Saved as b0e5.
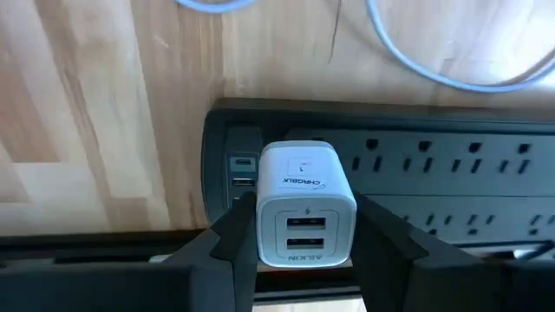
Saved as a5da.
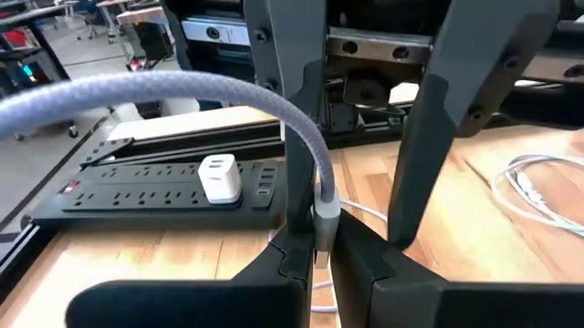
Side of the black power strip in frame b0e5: right.
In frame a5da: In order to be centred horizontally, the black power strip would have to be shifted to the right.
